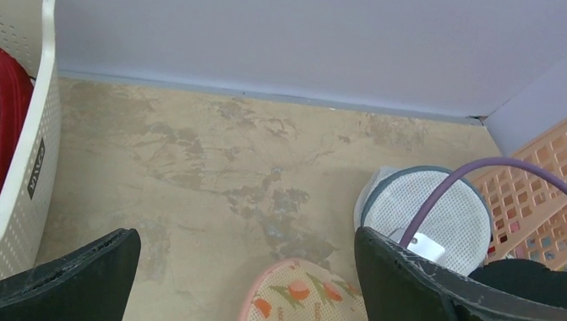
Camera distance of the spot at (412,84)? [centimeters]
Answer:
About 72.4 cm
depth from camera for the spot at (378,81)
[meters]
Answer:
About 0.695 m
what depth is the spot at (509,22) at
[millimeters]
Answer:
About 635 mm
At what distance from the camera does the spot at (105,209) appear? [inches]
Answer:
About 16.5 in
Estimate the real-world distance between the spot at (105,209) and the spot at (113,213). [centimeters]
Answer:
About 1.1 cm
